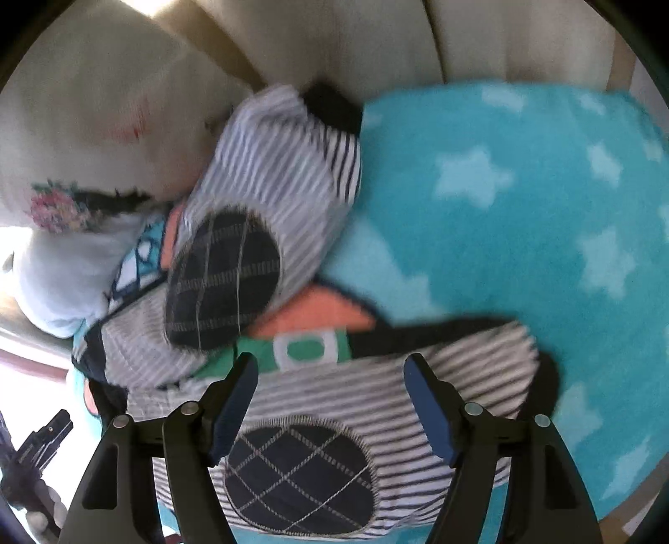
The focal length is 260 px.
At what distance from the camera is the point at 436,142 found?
0.539 ft

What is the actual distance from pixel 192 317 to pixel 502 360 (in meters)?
0.200

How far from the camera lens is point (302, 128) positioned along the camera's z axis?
0.133 m

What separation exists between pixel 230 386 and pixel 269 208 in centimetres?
10.9

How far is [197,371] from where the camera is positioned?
0.175 meters

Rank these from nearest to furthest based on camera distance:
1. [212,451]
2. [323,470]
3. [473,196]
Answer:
[212,451]
[323,470]
[473,196]

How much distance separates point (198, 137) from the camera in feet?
0.570

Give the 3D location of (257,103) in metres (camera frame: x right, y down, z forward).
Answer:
(-0.044, -0.110, 0.119)

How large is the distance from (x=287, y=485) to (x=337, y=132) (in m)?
0.224

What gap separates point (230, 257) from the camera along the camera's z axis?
0.520ft

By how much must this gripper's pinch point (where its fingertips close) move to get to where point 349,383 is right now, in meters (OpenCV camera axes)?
(0.009, 0.017, 0.009)

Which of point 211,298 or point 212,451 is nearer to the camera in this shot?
point 212,451

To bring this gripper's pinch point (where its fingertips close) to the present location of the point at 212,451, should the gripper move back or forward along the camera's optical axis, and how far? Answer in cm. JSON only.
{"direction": "back", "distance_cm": 6.9}

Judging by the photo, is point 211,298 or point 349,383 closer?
point 349,383

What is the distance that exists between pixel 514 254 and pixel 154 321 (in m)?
0.273

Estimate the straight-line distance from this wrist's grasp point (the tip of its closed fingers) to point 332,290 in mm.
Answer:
51

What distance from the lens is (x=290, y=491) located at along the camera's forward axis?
0.119 m

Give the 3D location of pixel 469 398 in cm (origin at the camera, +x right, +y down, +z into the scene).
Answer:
(7.3, 5.8, 11.3)

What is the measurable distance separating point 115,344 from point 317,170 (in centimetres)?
22.9

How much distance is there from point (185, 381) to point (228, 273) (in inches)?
3.95

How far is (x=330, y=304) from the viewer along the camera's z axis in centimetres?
16.4

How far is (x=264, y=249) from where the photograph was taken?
0.156 metres

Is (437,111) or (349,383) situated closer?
(349,383)

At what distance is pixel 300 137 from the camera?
0.442 ft

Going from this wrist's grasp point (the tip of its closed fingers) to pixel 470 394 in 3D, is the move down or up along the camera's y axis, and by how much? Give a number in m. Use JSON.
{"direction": "down", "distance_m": 0.020}

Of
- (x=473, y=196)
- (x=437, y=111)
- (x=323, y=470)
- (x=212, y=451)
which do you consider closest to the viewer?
(x=212, y=451)

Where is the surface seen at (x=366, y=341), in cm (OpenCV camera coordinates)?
(2.1, 3.1, 14.8)
